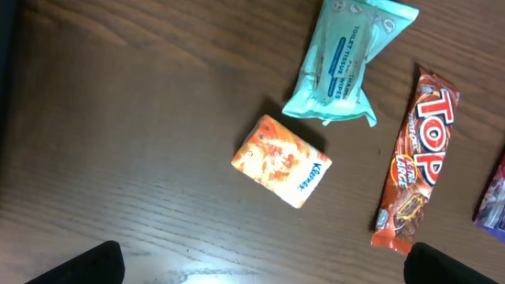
<question>If you slide a card upward over the picture from the bottom, which of the orange pack at x=277, y=158 or the teal wipes pack at x=363, y=20 disappears later?</question>
<answer>the teal wipes pack</answer>
<question>If you subtract the horizontal image position of the teal wipes pack at x=363, y=20 from that of the orange pack at x=277, y=158, measured from the left edge, is the result positive?</question>
<answer>no</answer>
<question>If the teal wipes pack at x=363, y=20 should be pushed away from the orange pack at x=277, y=158, do the fingers go on its right or left side in the camera image?</question>
<answer>left</answer>
